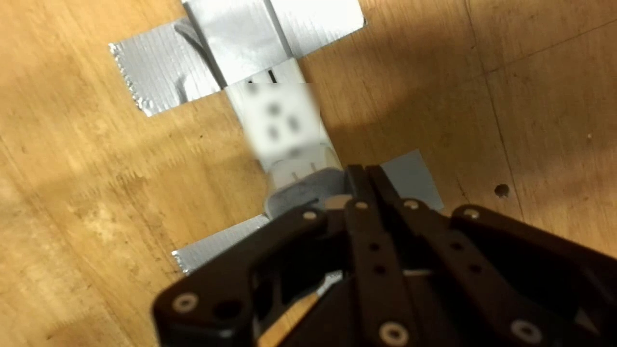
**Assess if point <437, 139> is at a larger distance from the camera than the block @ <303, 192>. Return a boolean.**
True

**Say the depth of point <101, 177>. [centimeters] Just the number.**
23.8

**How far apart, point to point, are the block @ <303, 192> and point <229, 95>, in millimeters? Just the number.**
71

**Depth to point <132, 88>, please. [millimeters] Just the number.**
223

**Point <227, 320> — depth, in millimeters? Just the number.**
86

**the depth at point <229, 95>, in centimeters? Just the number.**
19.8

